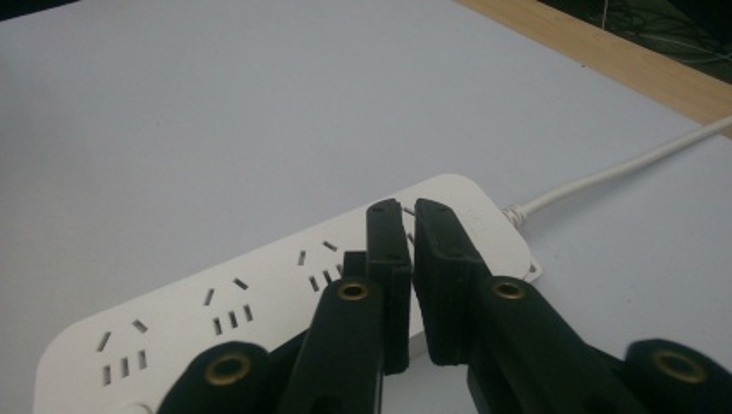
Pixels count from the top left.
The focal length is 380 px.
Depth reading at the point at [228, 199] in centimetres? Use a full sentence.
Relative to the camera, the point at [228, 199] sits at a depth of 22.8 centimetres.
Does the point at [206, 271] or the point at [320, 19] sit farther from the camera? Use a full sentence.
Of the point at [206, 271] and the point at [320, 19], the one sitting further away is the point at [320, 19].
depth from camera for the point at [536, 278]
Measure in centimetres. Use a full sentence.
From the viewpoint of this photo, the point at [536, 278] is 18.5 centimetres away.
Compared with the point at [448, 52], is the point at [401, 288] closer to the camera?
yes
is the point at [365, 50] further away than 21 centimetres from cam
yes
